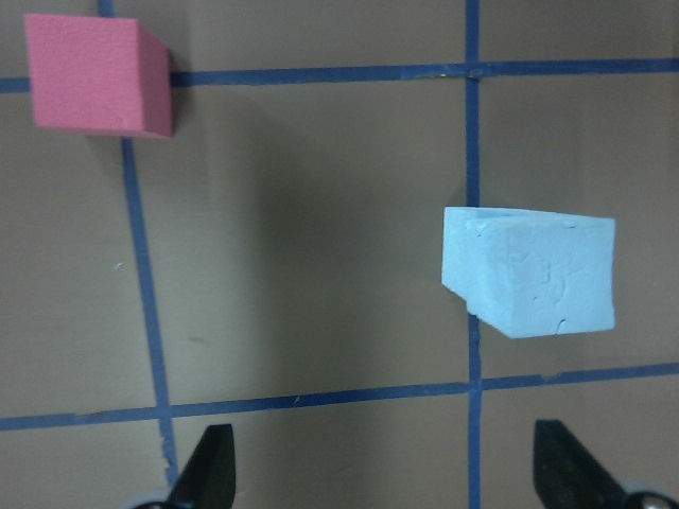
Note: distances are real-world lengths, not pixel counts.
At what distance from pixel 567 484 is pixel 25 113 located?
1.316 feet

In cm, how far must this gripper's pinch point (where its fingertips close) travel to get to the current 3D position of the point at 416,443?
29.4

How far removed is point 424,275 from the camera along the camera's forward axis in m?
0.401

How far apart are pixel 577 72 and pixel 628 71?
0.137ft

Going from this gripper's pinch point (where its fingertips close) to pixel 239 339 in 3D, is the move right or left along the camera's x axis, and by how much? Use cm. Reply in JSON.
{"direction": "left", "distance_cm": 9.6}

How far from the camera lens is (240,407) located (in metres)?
0.410

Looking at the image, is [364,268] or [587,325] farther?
[364,268]

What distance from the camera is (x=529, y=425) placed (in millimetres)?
435

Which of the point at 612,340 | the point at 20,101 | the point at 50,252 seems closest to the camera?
the point at 20,101

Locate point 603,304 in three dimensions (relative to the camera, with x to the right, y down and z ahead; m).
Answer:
(0.155, 0.029, 0.293)

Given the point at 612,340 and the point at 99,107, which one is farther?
the point at 612,340

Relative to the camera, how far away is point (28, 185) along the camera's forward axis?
36.5 cm

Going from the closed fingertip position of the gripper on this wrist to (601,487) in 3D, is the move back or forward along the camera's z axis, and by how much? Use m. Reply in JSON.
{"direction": "back", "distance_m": 0.051}

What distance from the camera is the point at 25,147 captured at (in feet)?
1.180

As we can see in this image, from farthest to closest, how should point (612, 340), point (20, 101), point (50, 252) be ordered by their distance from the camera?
point (612, 340) → point (50, 252) → point (20, 101)

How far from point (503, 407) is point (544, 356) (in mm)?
57

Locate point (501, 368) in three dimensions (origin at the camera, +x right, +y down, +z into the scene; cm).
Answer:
(13.6, 9.6, 42.2)

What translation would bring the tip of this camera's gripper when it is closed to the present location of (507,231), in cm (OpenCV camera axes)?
(8.3, -7.2, 12.5)

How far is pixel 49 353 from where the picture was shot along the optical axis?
390mm

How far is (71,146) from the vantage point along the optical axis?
362 mm

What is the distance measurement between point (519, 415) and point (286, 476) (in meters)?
0.210

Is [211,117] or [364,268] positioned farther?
[364,268]

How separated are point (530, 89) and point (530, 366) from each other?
22.9 cm

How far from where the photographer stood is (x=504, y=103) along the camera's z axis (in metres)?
0.381

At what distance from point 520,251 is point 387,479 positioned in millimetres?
256

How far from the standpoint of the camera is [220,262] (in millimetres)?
386

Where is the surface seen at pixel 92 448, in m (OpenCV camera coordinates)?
(-0.207, 0.159, 0.407)
